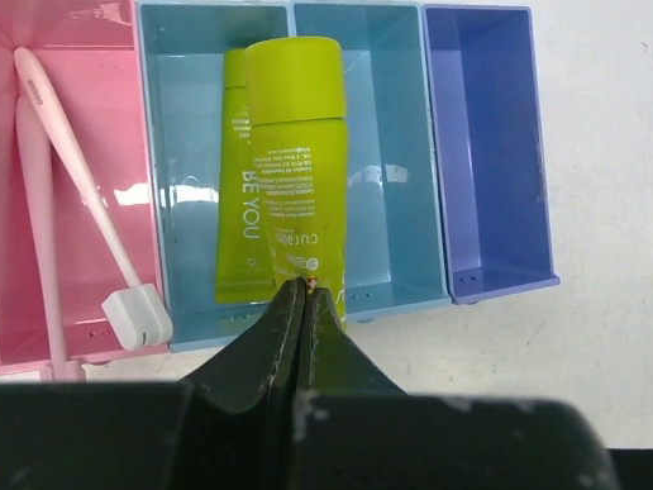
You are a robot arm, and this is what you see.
What's the depth to the surface at (181, 28)? Answer: 10.3in
the surface at (125, 96) further than 15in from cam
Answer yes or no. Answer: no
Determine whether the surface at (315, 366) is positioned farther from the camera than the surface at (52, 0). Answer yes or no. Answer: no
What's the z-distance of the surface at (621, 260) from the camera? Answer: 16.0in
